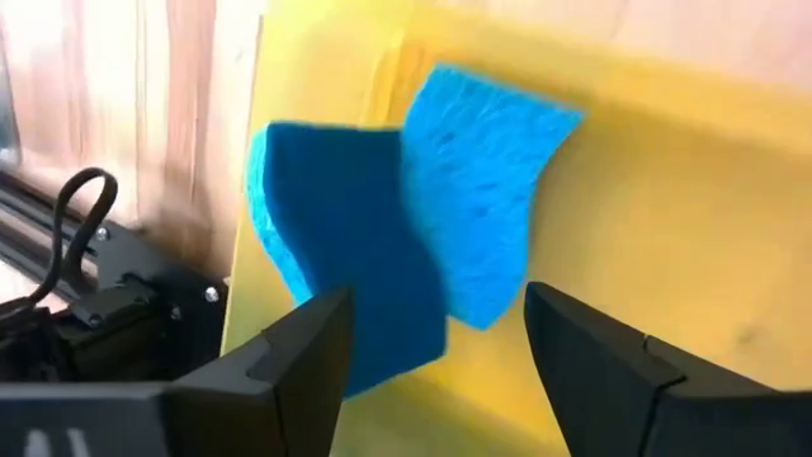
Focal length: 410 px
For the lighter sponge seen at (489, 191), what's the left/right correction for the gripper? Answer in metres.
0.020m right
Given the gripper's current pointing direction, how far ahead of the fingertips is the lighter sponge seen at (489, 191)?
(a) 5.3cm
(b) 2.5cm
a
